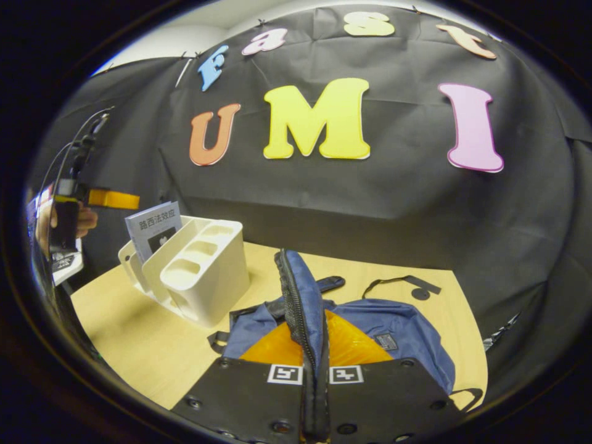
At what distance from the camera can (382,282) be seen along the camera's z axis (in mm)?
500

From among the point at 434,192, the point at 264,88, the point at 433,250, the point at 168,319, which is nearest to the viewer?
the point at 168,319

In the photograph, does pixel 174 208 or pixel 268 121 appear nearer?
pixel 174 208

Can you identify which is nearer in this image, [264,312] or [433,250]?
[264,312]

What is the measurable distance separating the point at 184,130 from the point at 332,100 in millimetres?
765

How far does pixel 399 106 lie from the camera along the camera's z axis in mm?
404

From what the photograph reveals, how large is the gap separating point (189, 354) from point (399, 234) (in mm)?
644

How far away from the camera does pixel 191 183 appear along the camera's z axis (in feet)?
2.82

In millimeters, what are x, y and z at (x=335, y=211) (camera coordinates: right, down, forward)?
(117, -37, 586)

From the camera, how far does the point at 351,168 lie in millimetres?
530

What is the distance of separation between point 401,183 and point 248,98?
0.67 metres

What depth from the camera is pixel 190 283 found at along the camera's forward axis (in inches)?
12.14

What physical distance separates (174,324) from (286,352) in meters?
0.44

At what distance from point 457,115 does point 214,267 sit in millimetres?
722

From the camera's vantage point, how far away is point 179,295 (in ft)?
1.01

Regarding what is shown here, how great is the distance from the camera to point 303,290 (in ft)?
0.40

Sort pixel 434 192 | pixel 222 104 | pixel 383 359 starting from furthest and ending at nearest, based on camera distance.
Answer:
1. pixel 222 104
2. pixel 434 192
3. pixel 383 359

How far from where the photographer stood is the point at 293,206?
64.9 cm

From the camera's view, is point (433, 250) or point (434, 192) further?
point (433, 250)

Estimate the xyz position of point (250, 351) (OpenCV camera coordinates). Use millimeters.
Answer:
(-27, 77, 81)

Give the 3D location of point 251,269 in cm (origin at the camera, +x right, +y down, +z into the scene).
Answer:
(-14.7, 17.1, 61.1)

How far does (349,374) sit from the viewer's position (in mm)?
54

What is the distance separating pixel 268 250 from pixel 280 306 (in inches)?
15.00
